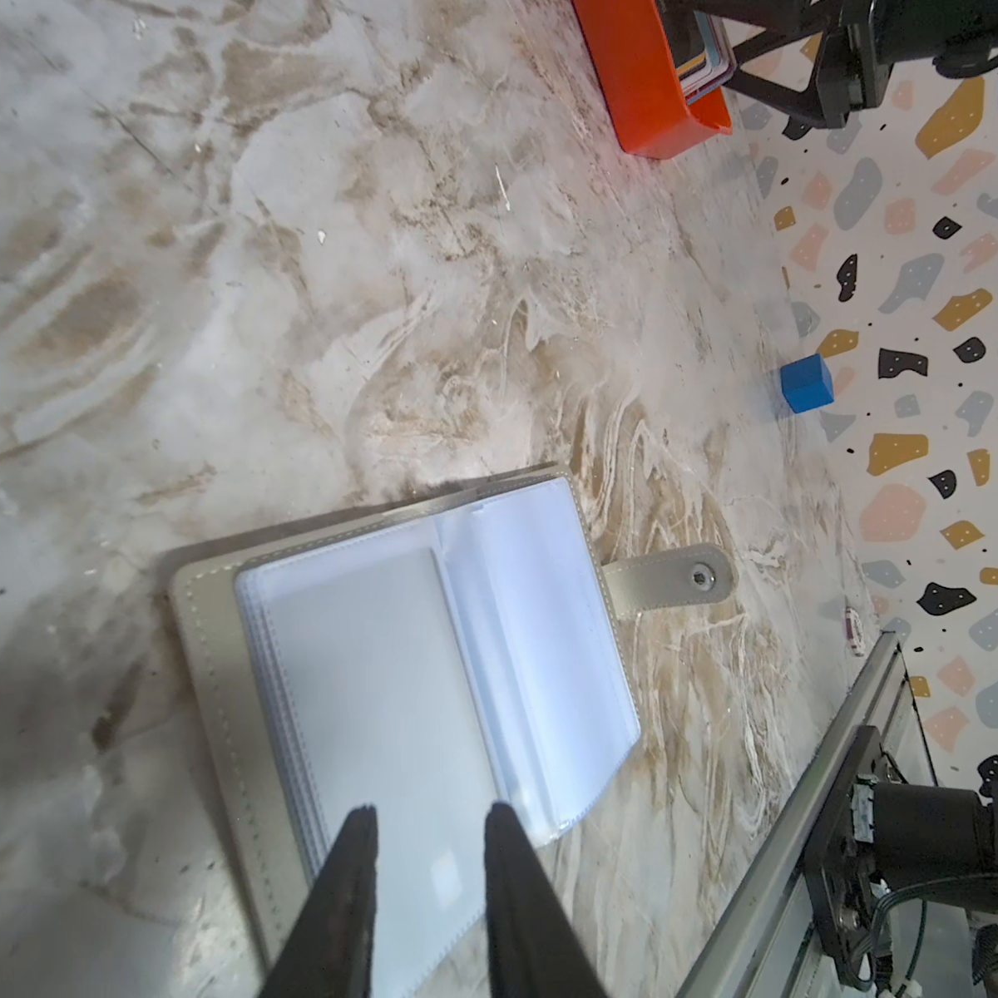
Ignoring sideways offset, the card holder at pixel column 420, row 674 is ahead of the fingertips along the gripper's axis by 5.4 centimeters.
